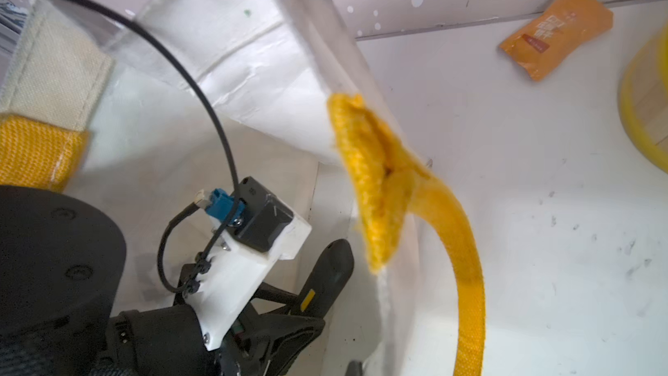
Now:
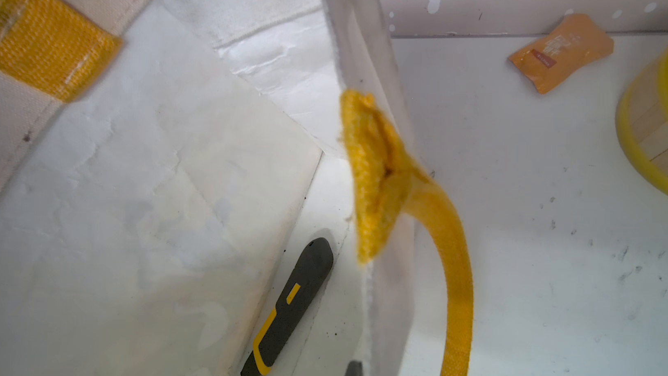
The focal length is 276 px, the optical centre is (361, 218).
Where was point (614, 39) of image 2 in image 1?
[613, 11]
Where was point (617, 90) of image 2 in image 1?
[618, 68]
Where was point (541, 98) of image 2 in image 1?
[536, 86]
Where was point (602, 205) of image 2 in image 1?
[606, 195]
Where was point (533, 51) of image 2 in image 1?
[524, 36]
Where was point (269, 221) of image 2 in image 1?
hidden
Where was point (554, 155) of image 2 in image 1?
[551, 146]
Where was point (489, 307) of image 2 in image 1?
[491, 311]
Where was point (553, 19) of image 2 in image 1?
out of view
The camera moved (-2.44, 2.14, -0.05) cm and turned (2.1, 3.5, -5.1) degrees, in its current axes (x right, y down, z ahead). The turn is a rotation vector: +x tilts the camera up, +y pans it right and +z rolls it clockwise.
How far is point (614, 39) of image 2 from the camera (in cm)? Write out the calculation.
Match in image 1: (613, 11)
Lens distortion: small, but non-square pixels can throw off triangulation
Depth ≈ 31.2 cm
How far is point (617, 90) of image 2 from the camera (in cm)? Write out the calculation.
Match in image 1: (618, 68)
Lens distortion: small, but non-square pixels can throw off triangulation
Depth ≈ 29.6 cm
